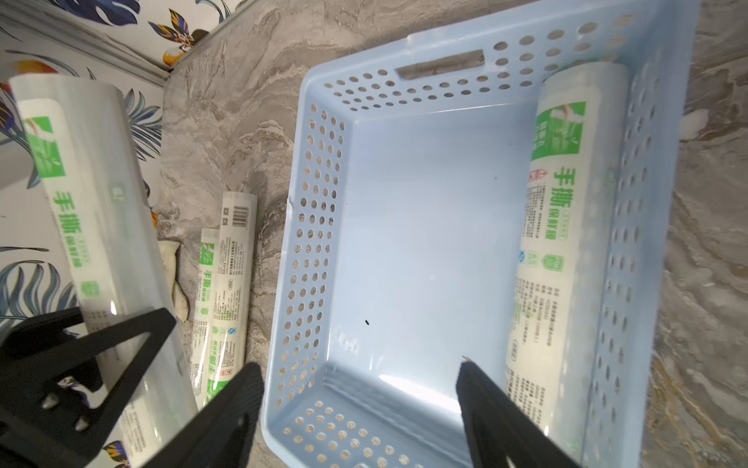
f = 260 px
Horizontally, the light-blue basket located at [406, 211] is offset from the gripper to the right.
